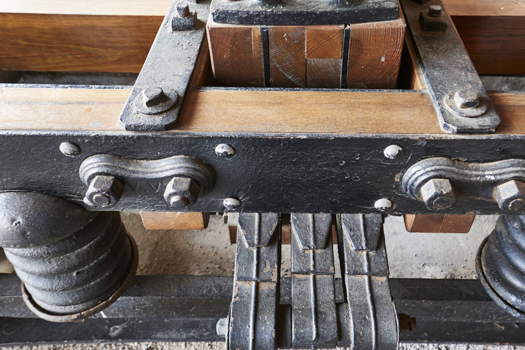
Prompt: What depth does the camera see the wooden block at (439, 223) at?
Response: Roughly 111.8 cm.

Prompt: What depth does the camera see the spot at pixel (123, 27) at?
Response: Roughly 129.0 cm.

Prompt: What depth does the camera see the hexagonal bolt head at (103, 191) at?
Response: Roughly 87.4 cm.

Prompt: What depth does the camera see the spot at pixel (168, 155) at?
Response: Roughly 88.7 cm.

